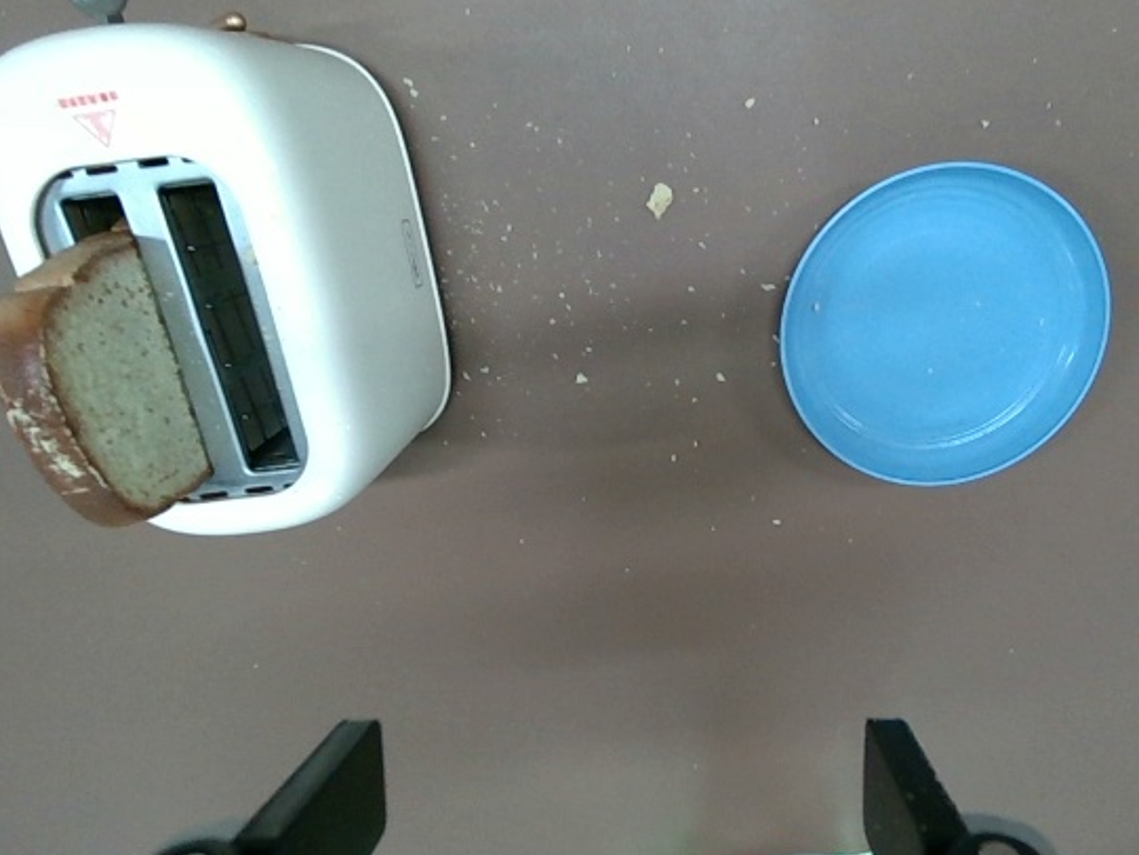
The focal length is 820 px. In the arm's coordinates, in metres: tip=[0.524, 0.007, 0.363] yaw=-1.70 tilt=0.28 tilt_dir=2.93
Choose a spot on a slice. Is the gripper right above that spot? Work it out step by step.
Slice: pixel (89, 371)
Going straight down, the gripper lands at: (674, 313)
Error right in the picture: about -0.214 m
Error up in the picture: about 0.032 m (as if seen from straight overhead; perspective puts the point's pixel below the landing spot)
Picture right, in the arm's axes = (cos(yaw), sin(yaw)) = (cos(-1.70), sin(-1.70)) = (-0.129, -0.992)
Picture up, in the arm's axes = (-sin(yaw), cos(yaw)) = (0.992, -0.129)
Move = error right * picture right + error up * picture up = -0.214 * (-0.129, -0.992) + 0.032 * (0.992, -0.129) = (0.059, 0.208) m
Target = tip + move = (0.524, 0.007) + (0.059, 0.208) = (0.583, 0.215) m
Length of the move = sqrt(0.059^2 + 0.208^2) = 0.216 m
Lined up (within 0.02 m)? 0.216 >= 0.02, so no
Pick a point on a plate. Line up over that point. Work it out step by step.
Plate: pixel (946, 325)
Going straight down, the gripper lands at: (674, 313)
Error right in the picture: about 0.169 m
Error up in the picture: about -0.009 m
Picture right, in the arm's axes = (cos(yaw), sin(yaw)) = (cos(-1.70), sin(-1.70)) = (-0.129, -0.992)
Picture up, in the arm's axes = (-sin(yaw), cos(yaw)) = (0.992, -0.129)
Move = error right * picture right + error up * picture up = 0.169 * (-0.129, -0.992) + (-0.009) * (0.992, -0.129) = (-0.031, -0.166) m
Target = tip + move = (0.524, 0.007) + (-0.031, -0.166) = (0.493, -0.159) m
Length of the move = sqrt((-0.031)^2 + (-0.166)^2) = 0.169 m
Lined up before moving (within 0.02 m)? 0.169 >= 0.02, so no
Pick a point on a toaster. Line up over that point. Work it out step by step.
Toaster: pixel (247, 154)
Going straight down, the gripper lands at: (674, 313)
Error right in the picture: about -0.167 m
Error up in the picture: about 0.105 m
Picture right, in the arm's axes = (cos(yaw), sin(yaw)) = (cos(-1.70), sin(-1.70)) = (-0.129, -0.992)
Picture up, in the arm's axes = (-sin(yaw), cos(yaw)) = (0.992, -0.129)
Move = error right * picture right + error up * picture up = -0.167 * (-0.129, -0.992) + 0.105 * (0.992, -0.129) = (0.126, 0.152) m
Target = tip + move = (0.524, 0.007) + (0.126, 0.152) = (0.650, 0.159) m
Length of the move = sqrt(0.126^2 + 0.152^2) = 0.197 m
Lined up before moving (within 0.02 m)? 0.197 >= 0.02, so no
